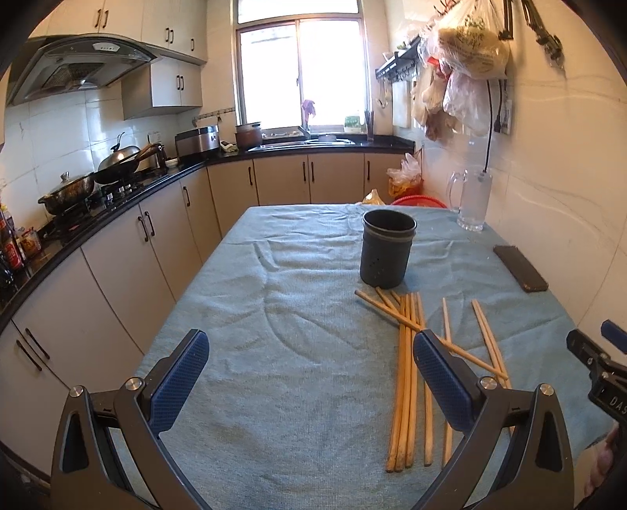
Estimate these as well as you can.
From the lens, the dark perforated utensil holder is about 30.7 centimetres away.
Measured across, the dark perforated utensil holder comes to 7.1 centimetres.
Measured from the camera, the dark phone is 40.5 centimetres away.
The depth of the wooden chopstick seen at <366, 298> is 33.1 centimetres.
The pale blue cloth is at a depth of 19.6 centimetres.
